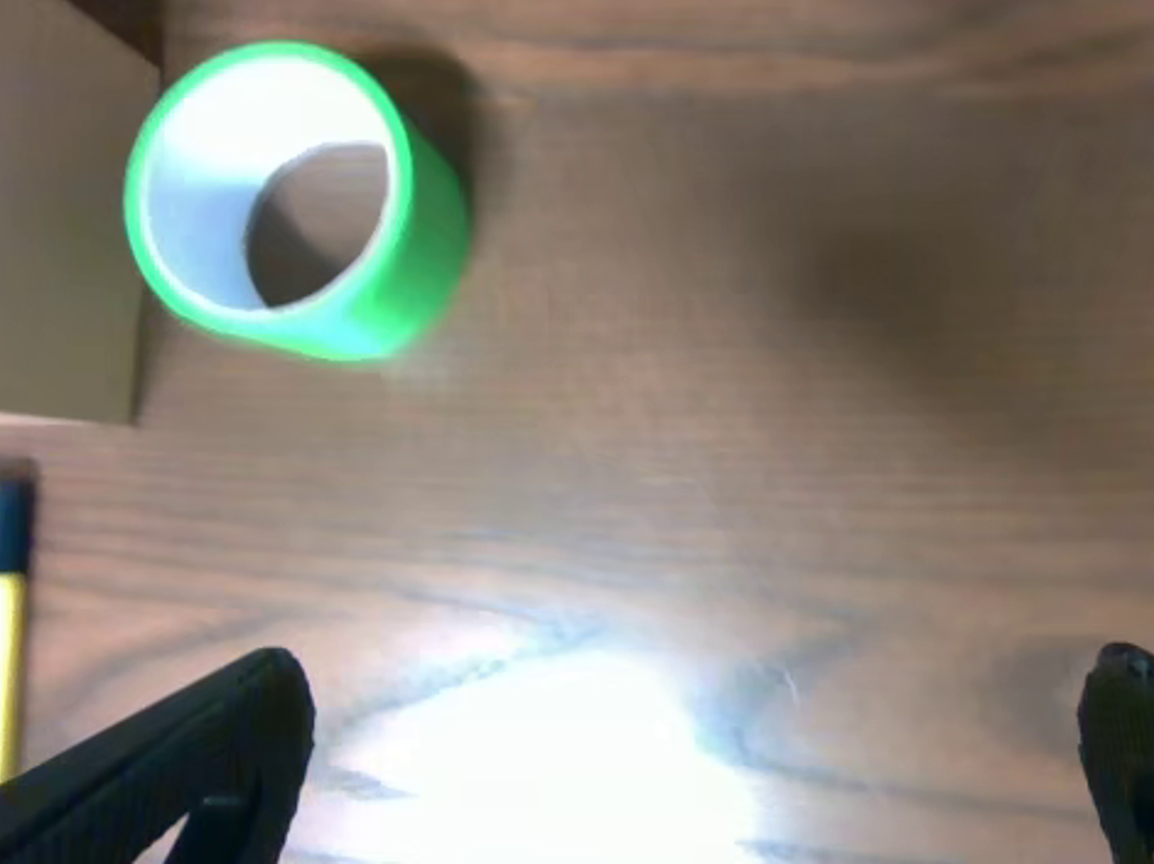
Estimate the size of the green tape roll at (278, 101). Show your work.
Actual size ~ 8.6 cm
Edge pixels: (264, 341), (335, 56)
Size in the image = sqrt((335 - 264)**2 + (341 - 56)**2) = 294 px
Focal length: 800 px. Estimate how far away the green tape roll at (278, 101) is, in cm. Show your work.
Distance from the camera = focal length * actual size / size in the image = 800 * 8.6 / 294 = 23.4 cm
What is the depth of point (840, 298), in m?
0.27
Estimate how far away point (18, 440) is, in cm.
28.0
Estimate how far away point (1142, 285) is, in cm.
25.9
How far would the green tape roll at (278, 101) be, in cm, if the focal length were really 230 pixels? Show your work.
Distance from the camera = focal length * actual size / size in the image = 230 * 8.6 / 294 = 6.7 cm
